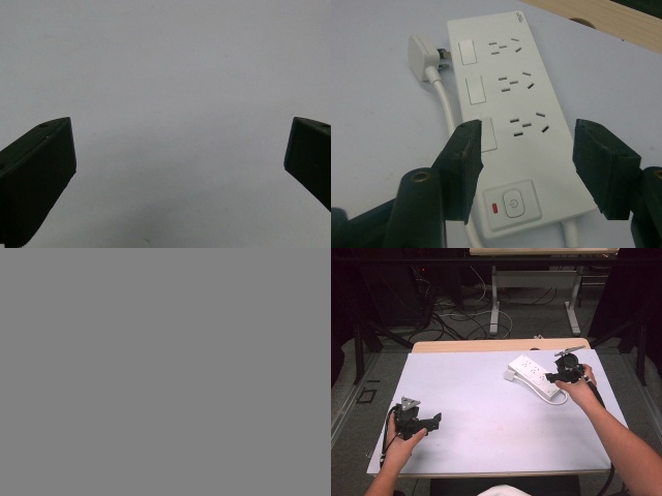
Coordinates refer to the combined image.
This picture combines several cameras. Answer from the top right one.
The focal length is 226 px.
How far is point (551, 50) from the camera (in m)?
0.256
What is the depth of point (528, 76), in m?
0.209
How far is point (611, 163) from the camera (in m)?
0.073
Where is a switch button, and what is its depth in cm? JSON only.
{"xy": [513, 202], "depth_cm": 16.0}
